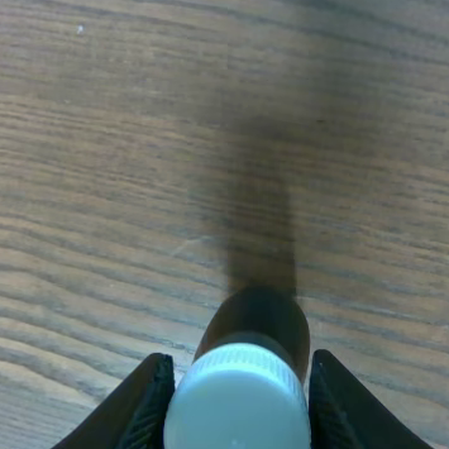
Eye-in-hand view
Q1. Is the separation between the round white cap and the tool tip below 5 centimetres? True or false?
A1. True

